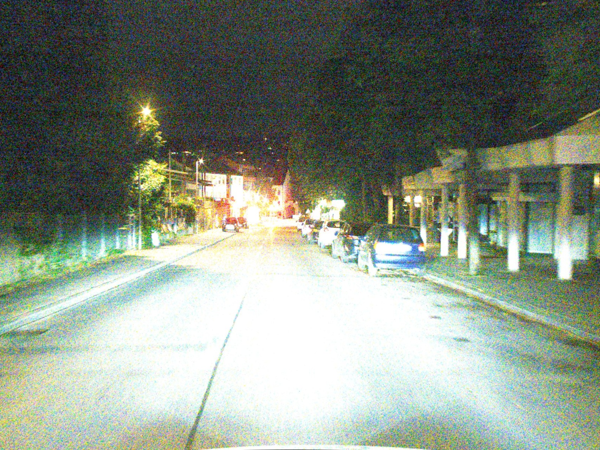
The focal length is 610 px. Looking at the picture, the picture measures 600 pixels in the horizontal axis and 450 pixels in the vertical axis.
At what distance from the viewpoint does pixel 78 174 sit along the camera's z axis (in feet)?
61.0

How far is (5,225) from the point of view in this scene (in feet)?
39.6

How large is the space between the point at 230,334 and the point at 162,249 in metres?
20.4

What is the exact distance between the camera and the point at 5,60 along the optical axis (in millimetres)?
13125

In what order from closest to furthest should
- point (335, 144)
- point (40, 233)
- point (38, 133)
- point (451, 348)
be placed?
point (451, 348), point (40, 233), point (38, 133), point (335, 144)

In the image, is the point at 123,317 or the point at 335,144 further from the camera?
the point at 335,144

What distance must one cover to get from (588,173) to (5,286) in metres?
17.3

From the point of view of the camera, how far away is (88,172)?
18.3 meters

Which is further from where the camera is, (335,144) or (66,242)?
(335,144)

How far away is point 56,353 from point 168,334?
146 centimetres

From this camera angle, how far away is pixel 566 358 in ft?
22.7

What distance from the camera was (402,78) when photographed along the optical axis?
1674 centimetres

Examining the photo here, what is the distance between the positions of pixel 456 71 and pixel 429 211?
20641 millimetres

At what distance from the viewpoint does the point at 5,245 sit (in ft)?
39.5

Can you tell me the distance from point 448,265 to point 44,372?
47.7 feet

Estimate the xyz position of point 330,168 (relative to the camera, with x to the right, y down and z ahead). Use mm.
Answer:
(1923, -3343, 38017)

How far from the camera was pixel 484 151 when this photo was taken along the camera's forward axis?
56.8ft

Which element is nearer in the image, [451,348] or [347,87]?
[451,348]

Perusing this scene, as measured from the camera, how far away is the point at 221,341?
7.55 meters

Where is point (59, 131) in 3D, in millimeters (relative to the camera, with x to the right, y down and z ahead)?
(-5622, -2083, 14069)

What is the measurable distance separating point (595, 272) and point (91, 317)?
40.2 ft

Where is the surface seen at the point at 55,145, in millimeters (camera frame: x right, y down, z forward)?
(-5760, -1793, 14181)

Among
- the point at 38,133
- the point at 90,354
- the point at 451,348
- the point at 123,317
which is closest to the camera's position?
the point at 90,354
